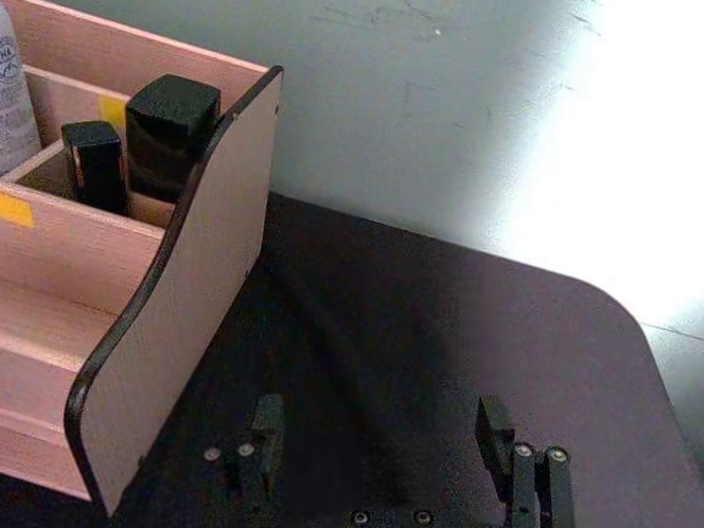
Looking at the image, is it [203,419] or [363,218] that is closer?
[203,419]

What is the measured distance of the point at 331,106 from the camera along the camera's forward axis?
365 millimetres

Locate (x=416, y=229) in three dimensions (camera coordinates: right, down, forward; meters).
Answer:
(0.057, -0.031, 0.427)

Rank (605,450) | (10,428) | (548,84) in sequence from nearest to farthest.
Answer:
(10,428)
(605,450)
(548,84)

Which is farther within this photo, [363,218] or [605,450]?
[363,218]

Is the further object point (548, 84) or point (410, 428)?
point (548, 84)

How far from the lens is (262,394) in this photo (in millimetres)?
267

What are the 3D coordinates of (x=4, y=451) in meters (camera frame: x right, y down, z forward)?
(-0.154, 0.083, 0.215)

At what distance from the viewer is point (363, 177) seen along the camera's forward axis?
402 mm

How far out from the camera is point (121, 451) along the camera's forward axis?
0.199m

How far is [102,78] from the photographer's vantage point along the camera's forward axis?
10.95 inches

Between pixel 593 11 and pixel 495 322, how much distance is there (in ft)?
0.701

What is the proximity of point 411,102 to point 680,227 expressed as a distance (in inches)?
9.73

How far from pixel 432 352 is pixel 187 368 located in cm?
15.1

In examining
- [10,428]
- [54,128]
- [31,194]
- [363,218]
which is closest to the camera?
[31,194]

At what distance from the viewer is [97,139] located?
203 mm

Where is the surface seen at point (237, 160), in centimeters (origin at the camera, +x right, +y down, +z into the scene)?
(-5.5, -5.0, 23.2)

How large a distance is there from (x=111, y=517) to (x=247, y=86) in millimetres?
219

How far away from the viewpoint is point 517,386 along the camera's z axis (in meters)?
0.310

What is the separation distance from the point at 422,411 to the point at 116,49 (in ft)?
0.879

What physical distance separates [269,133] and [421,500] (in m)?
0.212

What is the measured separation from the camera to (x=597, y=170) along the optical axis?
0.366 m

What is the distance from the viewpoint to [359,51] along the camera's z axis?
0.335m
